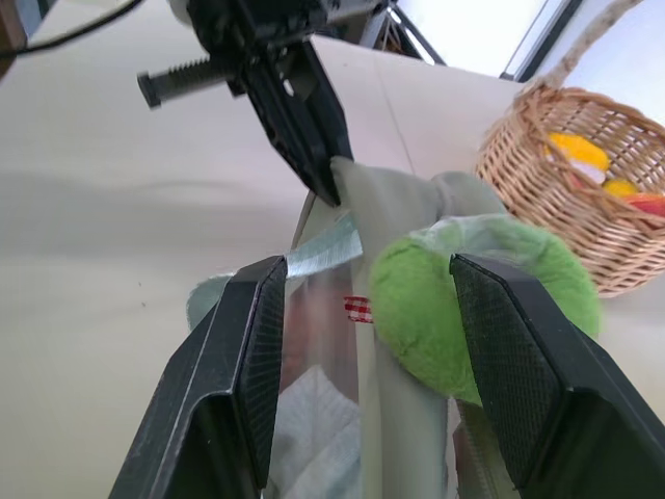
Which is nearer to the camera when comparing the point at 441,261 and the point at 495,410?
the point at 495,410

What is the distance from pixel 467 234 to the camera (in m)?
0.114

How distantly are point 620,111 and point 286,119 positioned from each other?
1.416 ft

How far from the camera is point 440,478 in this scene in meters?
0.096

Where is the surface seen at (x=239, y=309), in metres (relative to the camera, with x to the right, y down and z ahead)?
(-0.015, 0.010, 0.071)

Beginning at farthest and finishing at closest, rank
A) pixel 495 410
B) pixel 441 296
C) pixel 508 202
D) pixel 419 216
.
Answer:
pixel 508 202
pixel 419 216
pixel 441 296
pixel 495 410

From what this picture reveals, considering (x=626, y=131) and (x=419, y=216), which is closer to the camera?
(x=419, y=216)

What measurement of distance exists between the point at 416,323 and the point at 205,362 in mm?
56

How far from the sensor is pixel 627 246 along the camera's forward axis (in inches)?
13.04

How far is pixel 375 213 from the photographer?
15.1 centimetres

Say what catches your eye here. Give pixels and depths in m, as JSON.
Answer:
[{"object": "green plush keychain", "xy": [416, 301], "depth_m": 0.104}]

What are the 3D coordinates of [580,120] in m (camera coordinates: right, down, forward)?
(0.284, -0.146, 0.457)

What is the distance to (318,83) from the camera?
7.43 inches

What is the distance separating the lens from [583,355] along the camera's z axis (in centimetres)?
6.1

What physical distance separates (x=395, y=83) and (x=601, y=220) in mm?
351

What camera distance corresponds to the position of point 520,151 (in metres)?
0.359

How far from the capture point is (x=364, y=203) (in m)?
0.158

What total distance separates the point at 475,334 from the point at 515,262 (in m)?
0.031
